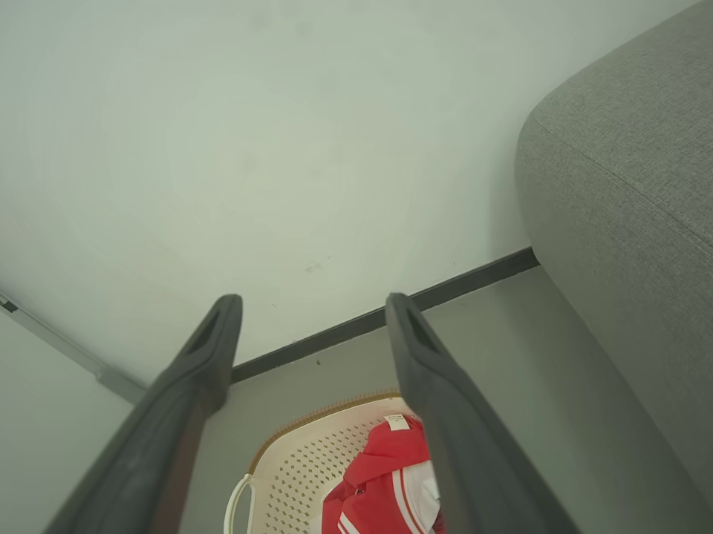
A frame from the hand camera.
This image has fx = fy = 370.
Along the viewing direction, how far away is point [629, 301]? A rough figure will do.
approx. 31 cm
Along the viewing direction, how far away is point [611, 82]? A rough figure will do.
approx. 38 cm
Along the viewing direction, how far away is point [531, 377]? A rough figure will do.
approx. 56 cm
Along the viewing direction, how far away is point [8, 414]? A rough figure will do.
approx. 65 cm
